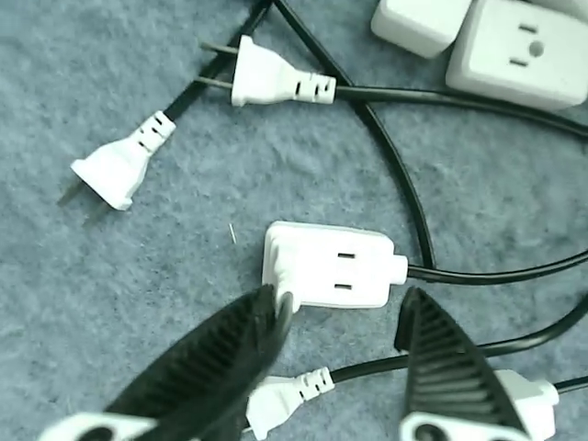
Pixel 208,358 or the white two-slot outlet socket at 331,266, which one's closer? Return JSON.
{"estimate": "pixel 208,358"}
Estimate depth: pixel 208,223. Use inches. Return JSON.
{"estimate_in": 6.7}
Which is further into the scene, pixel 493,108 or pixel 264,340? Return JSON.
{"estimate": "pixel 493,108"}
